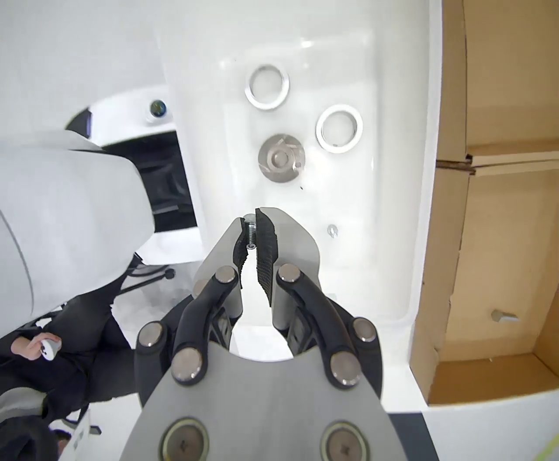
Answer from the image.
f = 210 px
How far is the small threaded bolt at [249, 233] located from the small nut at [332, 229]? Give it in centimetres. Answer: 17.2
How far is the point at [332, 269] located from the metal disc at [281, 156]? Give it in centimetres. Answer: 16.7
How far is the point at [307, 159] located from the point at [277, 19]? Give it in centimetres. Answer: 14.6
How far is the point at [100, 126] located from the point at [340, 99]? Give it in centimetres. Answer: 74.8
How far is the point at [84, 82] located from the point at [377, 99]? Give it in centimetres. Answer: 129.2
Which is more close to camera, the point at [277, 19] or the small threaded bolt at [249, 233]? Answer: small threaded bolt at [249, 233]
